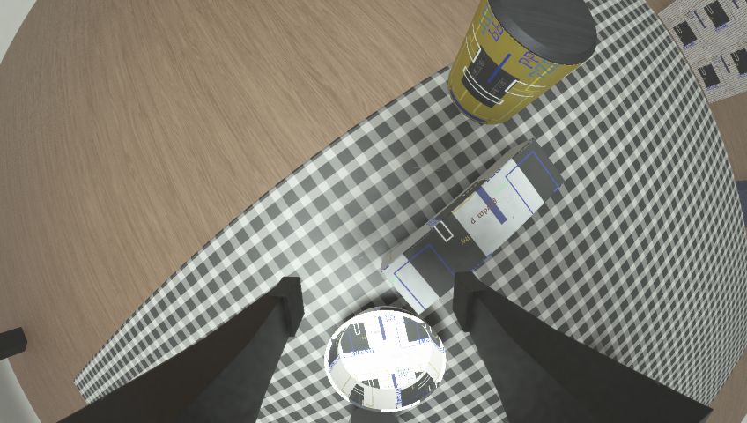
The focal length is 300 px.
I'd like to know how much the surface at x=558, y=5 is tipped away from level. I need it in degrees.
0 degrees
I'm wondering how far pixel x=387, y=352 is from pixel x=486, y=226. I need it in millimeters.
129 mm
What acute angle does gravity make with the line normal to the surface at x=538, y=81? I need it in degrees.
90 degrees
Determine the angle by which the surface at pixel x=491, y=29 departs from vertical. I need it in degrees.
0 degrees
